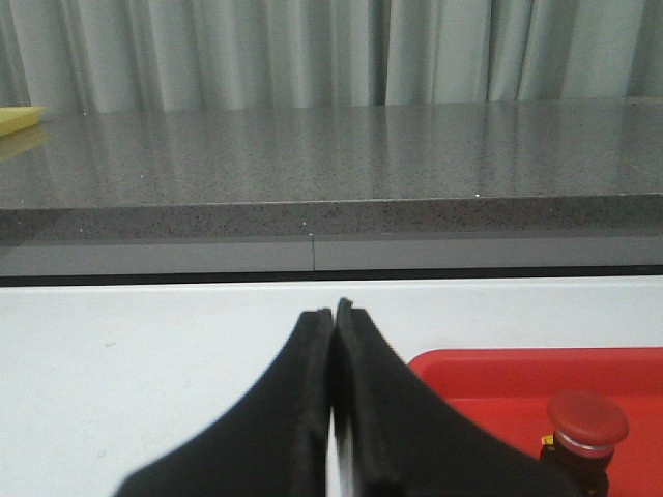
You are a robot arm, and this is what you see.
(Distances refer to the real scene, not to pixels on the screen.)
What is the distance between the spot at (419, 422) and the spot at (11, 293), measured point to point?

Roughly 62.6 cm in a straight line.

What is the distance between the spot at (327, 245) and the spot at (102, 324), measured point to point?

Roughly 24.3 cm in a straight line.

What is the distance between the spot at (606, 205) and the spot at (474, 52), measured point to point?

Roughly 65.3 cm in a straight line.

what is distance of the spot at (327, 245) to the camera

It's about 56.3 cm away.

Quick one: how much further out is the spot at (474, 52) than the spot at (11, 293)?

It's 50.1 cm deeper.

What's the distance from my viewpoint to the spot at (606, 205)?

Its depth is about 52.0 cm.

